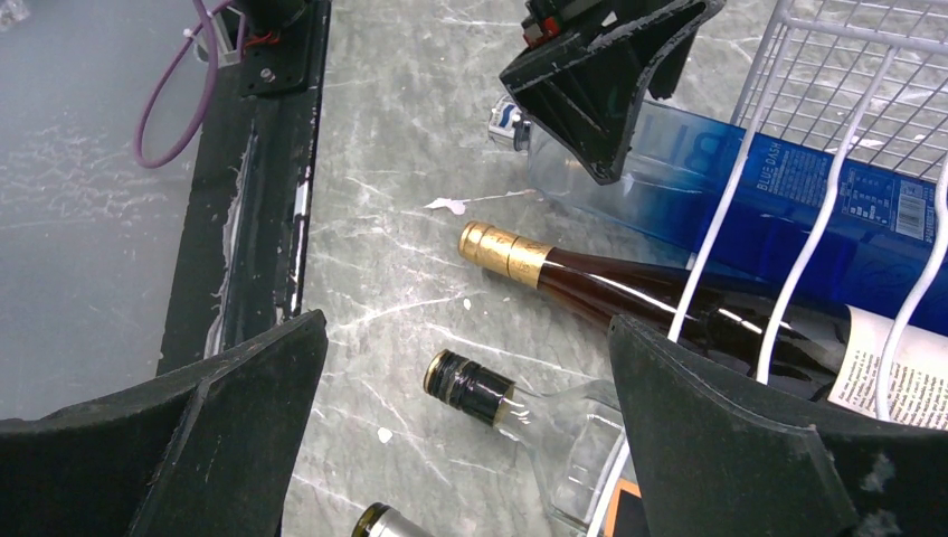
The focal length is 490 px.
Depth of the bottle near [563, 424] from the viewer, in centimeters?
24.4 centimeters.
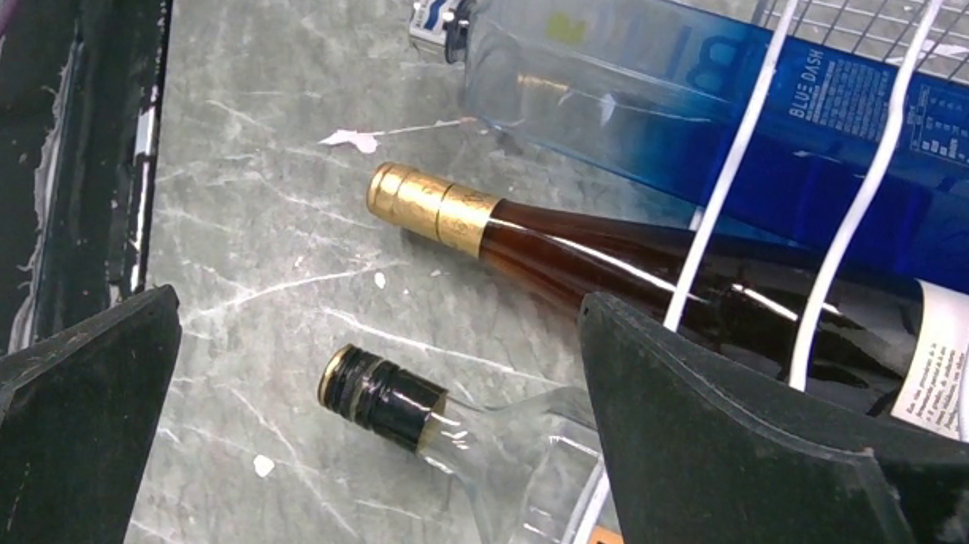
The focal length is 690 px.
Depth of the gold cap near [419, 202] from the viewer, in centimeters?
31.8 centimeters.
